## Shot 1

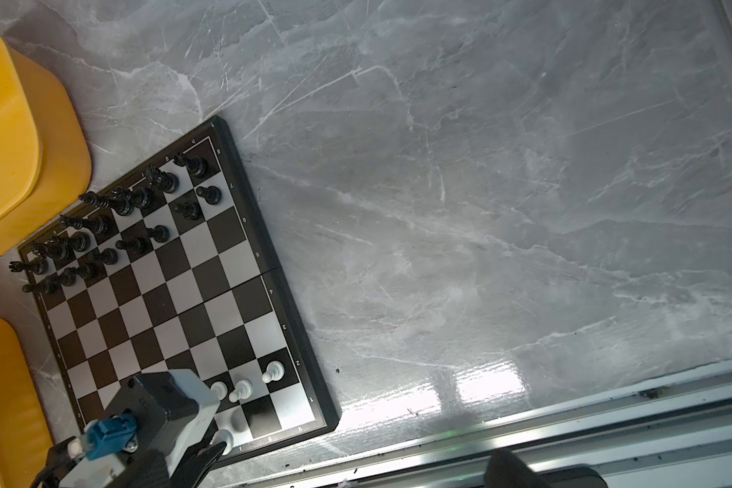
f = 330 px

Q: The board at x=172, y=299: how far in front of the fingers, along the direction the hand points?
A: 0.217 meters
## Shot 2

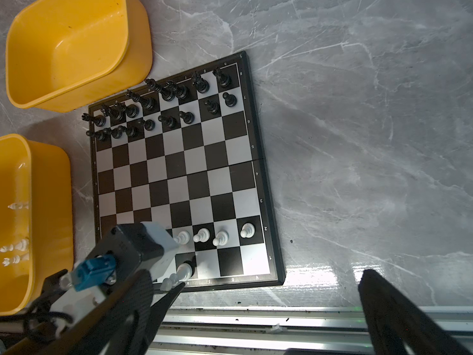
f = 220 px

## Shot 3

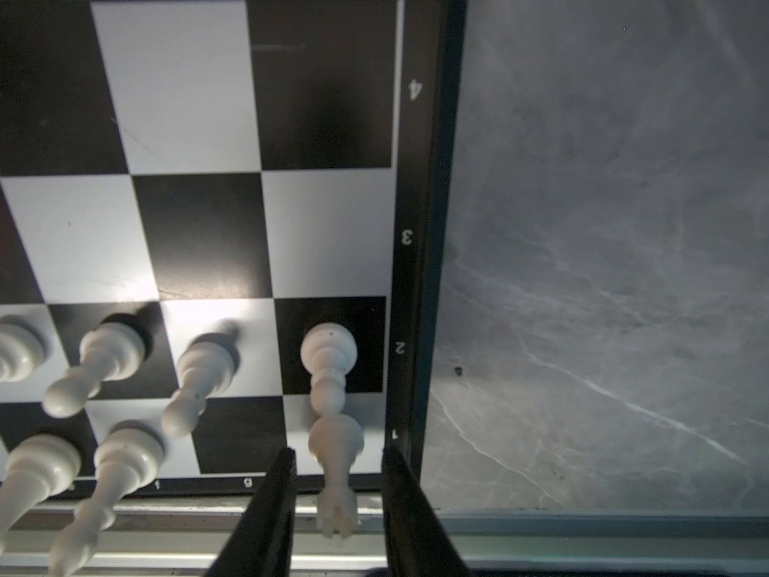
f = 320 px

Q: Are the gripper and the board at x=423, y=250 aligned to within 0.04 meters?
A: Nope
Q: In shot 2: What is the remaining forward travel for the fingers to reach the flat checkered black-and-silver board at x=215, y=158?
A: 0.198 meters
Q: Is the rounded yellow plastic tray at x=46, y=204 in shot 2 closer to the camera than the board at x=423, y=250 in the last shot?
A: Nope
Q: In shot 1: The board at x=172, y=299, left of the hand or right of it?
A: Left
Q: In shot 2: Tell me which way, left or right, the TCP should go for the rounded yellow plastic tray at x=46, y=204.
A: Left
